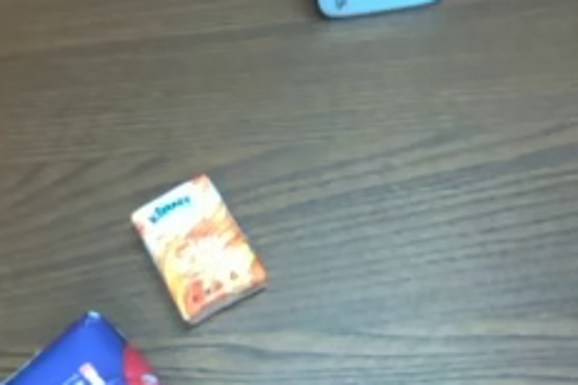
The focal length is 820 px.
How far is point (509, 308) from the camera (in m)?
0.466
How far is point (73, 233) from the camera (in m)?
0.520
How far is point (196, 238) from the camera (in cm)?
47.6
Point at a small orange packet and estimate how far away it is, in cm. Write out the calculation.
Position in the image: (196, 241)
Opposite edges: (170, 190), (228, 303)
Size in pixels = sqrt((228 - 170)**2 + (303 - 190)**2) = 127 px
Actual size ~ 7.6 cm
Depth = focal length * actual size / size in pixels = 820 * 7.6 / 127 = 49.1 cm
